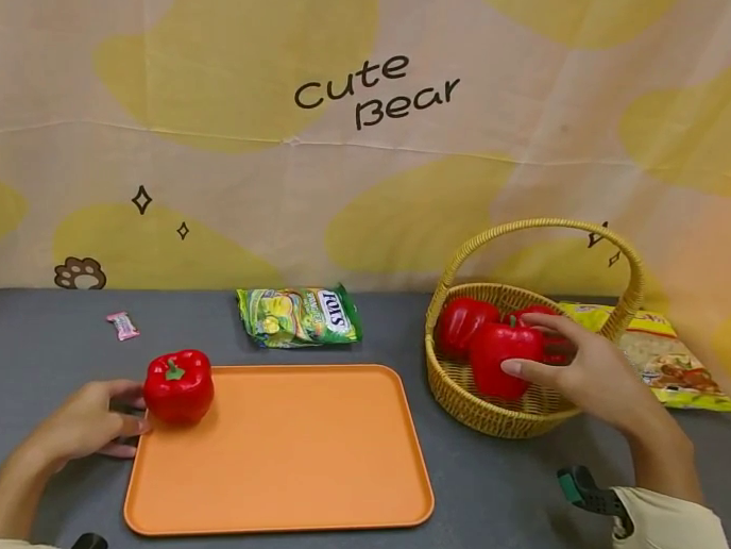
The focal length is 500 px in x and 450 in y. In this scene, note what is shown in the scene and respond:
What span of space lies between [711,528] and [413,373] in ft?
1.07

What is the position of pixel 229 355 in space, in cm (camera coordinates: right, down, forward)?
(-18.1, 12.0, 64.8)

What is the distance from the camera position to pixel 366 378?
63.3 cm

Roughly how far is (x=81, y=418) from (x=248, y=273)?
0.35 metres

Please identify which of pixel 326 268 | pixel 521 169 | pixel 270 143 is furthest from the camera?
pixel 326 268

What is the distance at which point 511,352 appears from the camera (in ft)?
1.77

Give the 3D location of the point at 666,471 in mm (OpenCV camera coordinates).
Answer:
(240, 176, 432)

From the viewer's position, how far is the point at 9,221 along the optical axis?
24.03 inches

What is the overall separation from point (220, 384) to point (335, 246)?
268 mm

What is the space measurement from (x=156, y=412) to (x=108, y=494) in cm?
9.7

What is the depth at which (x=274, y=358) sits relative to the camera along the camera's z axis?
65.0cm

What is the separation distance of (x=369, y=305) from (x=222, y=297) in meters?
0.23

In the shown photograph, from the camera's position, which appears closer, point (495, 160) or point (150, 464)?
point (150, 464)

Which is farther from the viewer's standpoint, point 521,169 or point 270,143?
point 521,169

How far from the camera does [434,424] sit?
60.6 centimetres

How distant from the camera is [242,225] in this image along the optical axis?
0.68m

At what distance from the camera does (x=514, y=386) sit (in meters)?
0.55

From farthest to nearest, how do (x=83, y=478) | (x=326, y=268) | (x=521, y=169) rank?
(x=326, y=268)
(x=521, y=169)
(x=83, y=478)

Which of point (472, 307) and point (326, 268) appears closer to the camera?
point (472, 307)

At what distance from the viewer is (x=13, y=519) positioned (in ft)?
1.18

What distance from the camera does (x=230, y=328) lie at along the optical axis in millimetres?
690

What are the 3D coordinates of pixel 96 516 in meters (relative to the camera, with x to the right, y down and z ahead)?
(-0.259, 0.260, 0.450)

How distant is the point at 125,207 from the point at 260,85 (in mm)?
257
